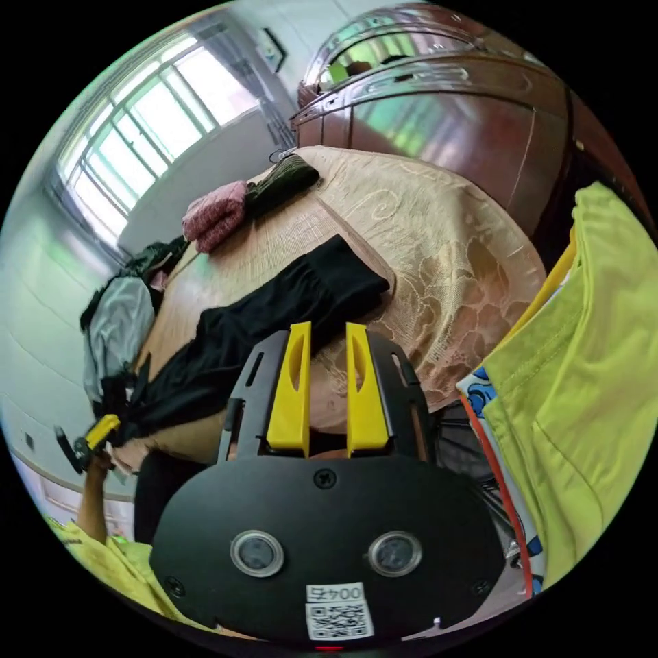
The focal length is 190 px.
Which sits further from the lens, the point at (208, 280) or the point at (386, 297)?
the point at (208, 280)

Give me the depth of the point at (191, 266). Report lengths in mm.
800 millimeters

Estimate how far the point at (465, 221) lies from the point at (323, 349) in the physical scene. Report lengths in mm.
288 millimeters

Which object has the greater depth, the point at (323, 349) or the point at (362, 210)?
the point at (362, 210)

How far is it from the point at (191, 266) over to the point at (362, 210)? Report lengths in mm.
896 millimeters

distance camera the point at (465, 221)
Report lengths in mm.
207 millimeters

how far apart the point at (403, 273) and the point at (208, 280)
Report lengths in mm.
662 millimeters

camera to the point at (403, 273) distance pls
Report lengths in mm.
277 millimeters

